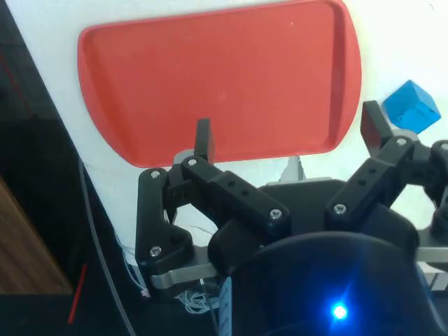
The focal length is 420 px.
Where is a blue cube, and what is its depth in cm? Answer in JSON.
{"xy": [414, 106], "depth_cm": 58.5}
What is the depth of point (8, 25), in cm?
116.9
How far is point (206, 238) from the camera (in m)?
0.872
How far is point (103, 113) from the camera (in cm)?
64.1
